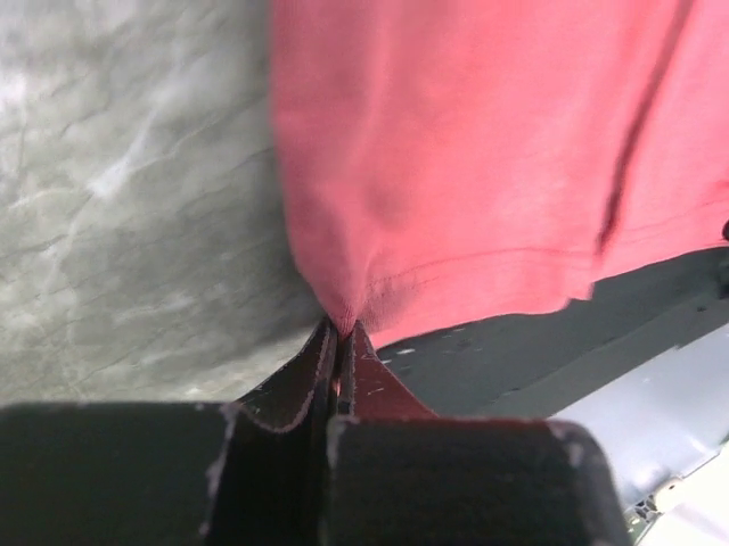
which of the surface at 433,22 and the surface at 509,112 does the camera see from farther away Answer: surface at 509,112
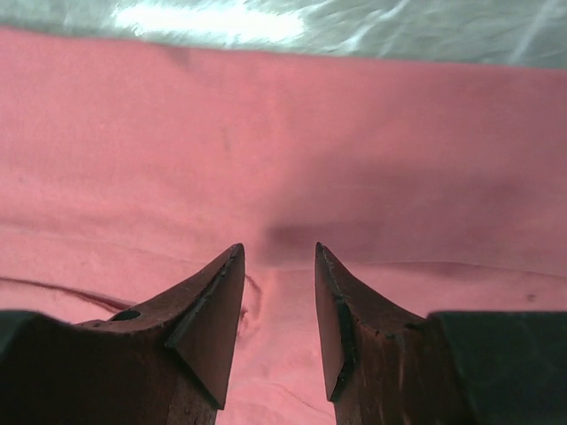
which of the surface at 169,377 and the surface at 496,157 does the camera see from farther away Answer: surface at 496,157
